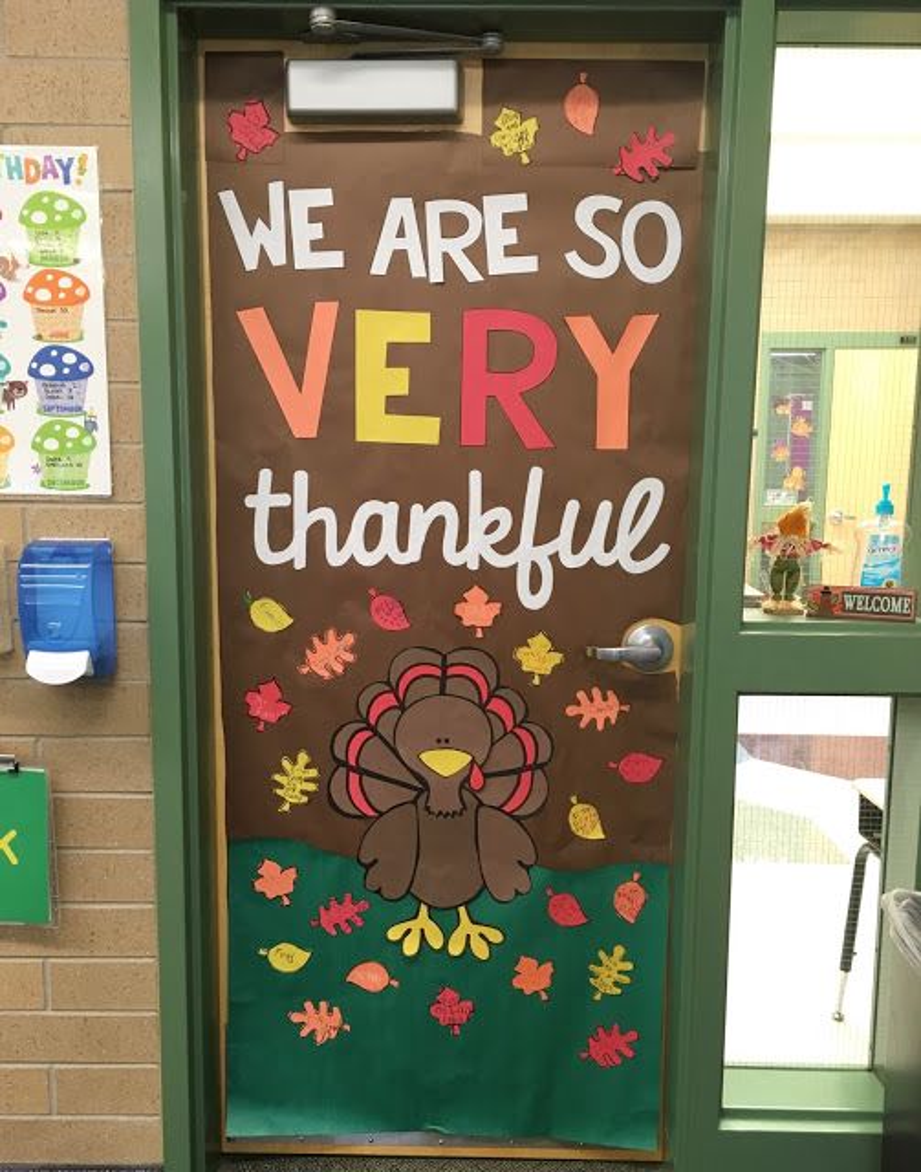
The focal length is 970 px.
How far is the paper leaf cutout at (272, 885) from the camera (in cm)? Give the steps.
Opposite edges: (255, 875), (294, 888)
True size ≈ 7.7 cm
Size in pixels = √((294 − 255)² + (888 − 875)²) = 41 px
Distance = focal length × true size ÷ size in pixels = 970 × 7.7 ÷ 41 = 182.2 cm
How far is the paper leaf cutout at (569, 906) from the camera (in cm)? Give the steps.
Opposite edges: (547, 911), (584, 911)
True size ≈ 7.1 cm
Size in pixels = 584 − 547 = 37 px
Distance = focal length × true size ÷ size in pixels = 970 × 7.1 ÷ 37 = 186.1 cm
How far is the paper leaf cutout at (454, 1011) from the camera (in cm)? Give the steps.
Opposite edges: (434, 998), (469, 1021)
True size ≈ 8.0 cm
Size in pixels = √((469 − 434)² + (1021 − 998)²) = 42 px
Distance = focal length × true size ÷ size in pixels = 970 × 8.0 ÷ 42 = 184.8 cm
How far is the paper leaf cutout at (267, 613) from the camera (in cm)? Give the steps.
Opposite edges: (248, 616), (291, 616)
True size ≈ 7.8 cm
Size in pixels = 291 − 248 = 43 px
Distance = focal length × true size ÷ size in pixels = 970 × 7.8 ÷ 43 = 176.0 cm
